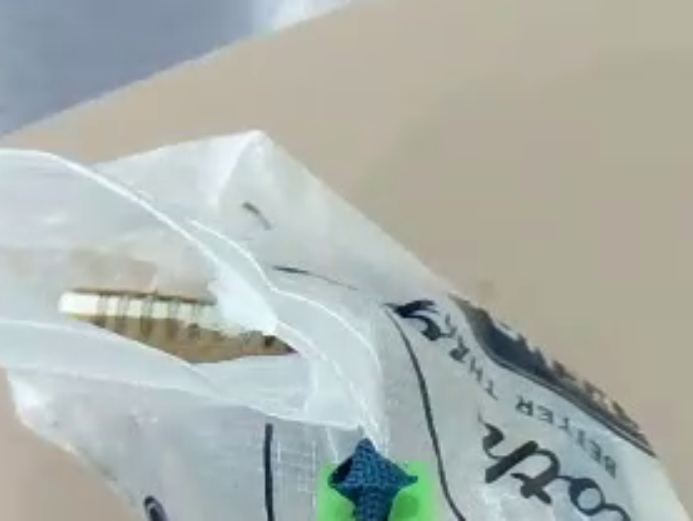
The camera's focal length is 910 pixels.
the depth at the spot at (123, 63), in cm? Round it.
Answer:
About 146 centimetres
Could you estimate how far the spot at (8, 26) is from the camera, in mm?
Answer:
About 1469 millimetres
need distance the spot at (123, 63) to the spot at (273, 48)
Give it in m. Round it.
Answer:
About 1.00 metres
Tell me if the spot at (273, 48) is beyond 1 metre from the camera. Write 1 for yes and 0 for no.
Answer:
0
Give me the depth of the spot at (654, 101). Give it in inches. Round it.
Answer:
About 21 inches
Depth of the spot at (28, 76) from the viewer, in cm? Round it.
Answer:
About 146 centimetres
